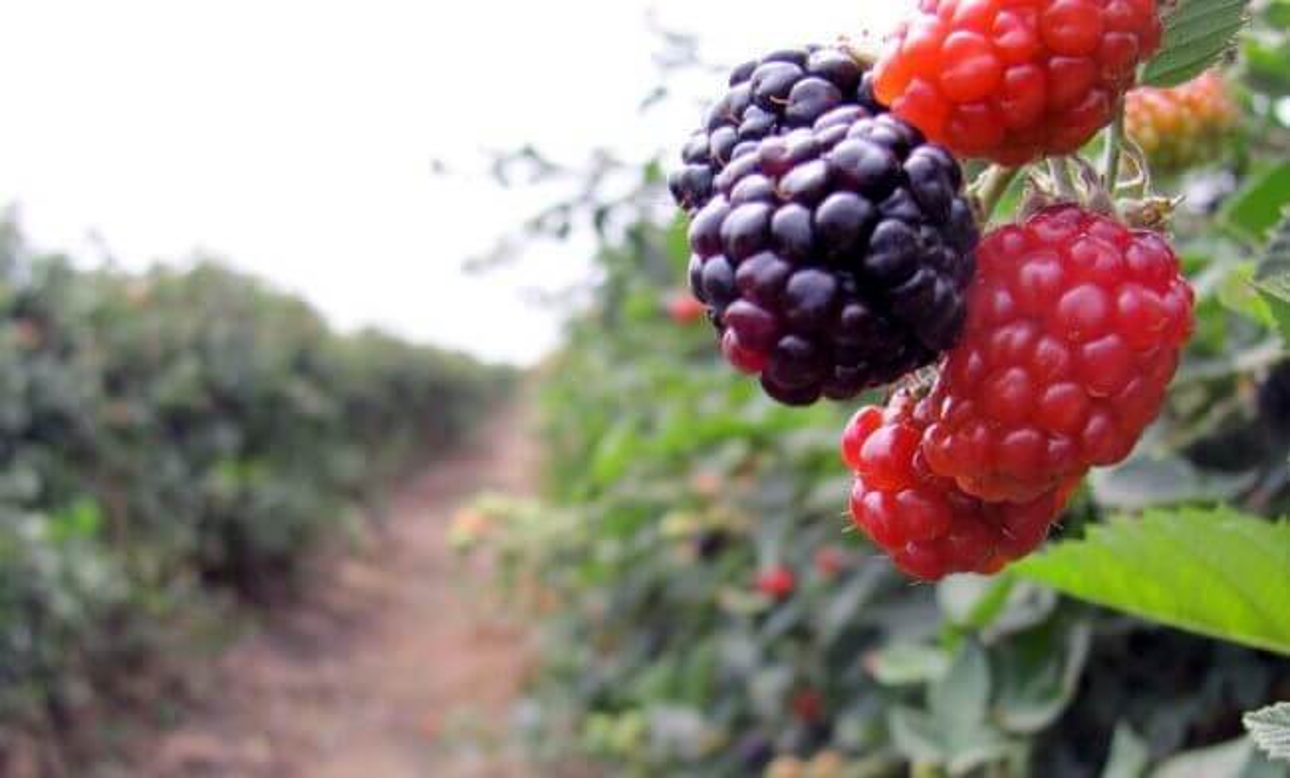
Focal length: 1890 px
the ripe black blackberry located at (x=836, y=255) how wide
=> 22 millimeters
gripper aperture needed for the unripe red blackberry located at (x=1058, y=354)?
=> 17 millimeters
Estimate how far the unripe red blackberry located at (x=1058, y=354) lies from the ripe black blackberry located at (x=836, y=255) in the physical scene.
=> 19 millimeters
Compute the real length of the unripe red blackberry located at (x=1058, y=354).
=> 24 millimeters
